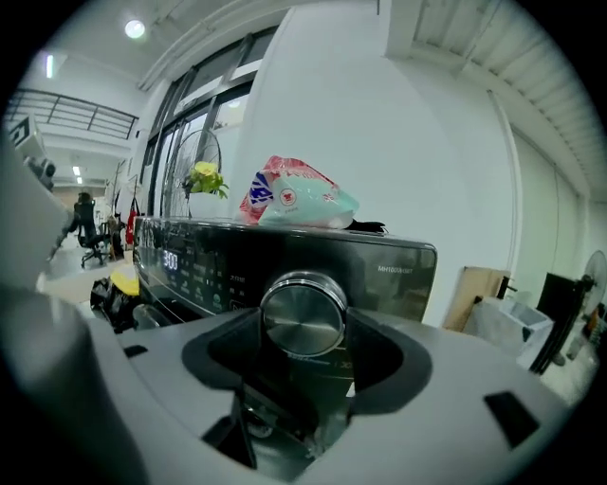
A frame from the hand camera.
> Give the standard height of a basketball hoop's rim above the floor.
10 feet (about 3.05 metres)
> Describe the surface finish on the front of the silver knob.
It has a brushed metal finish with a sheen that fans out from the centre.
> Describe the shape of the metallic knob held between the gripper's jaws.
The knob is round, with a flat circular face.
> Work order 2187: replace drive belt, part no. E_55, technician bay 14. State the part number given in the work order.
E_55
> How distant is pixel (337, 260) from pixel (301, 350) in inches? Leave out the unit.
2.9
> Please determine how far apart the dial seen at (304, 316) and pixel (371, 206) are. Give it in inches. Leave out the unit.
33.1
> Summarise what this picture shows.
A fisheye view shows a gripper closing on the knob of a black appliance with a lit display, in a white-walled indoor space with a plastic package resting on top of the appliance.
